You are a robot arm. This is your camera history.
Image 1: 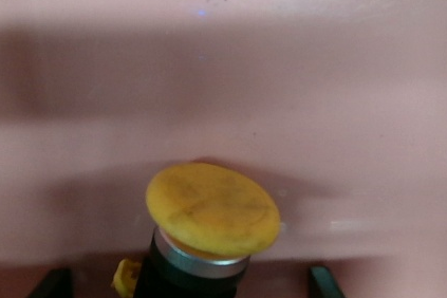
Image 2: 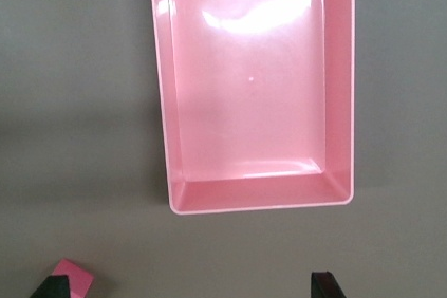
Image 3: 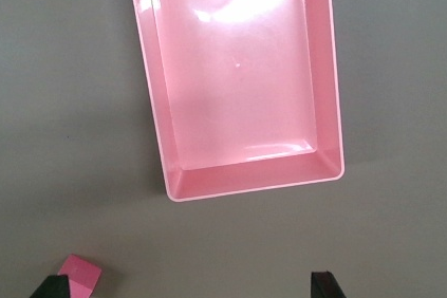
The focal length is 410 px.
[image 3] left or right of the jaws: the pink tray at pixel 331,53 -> right
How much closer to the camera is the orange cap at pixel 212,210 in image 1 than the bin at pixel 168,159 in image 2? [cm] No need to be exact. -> 42 centimeters
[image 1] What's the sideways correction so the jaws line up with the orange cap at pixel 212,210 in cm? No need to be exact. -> 1 centimeter to the right
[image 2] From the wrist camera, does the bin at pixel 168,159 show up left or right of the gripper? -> left
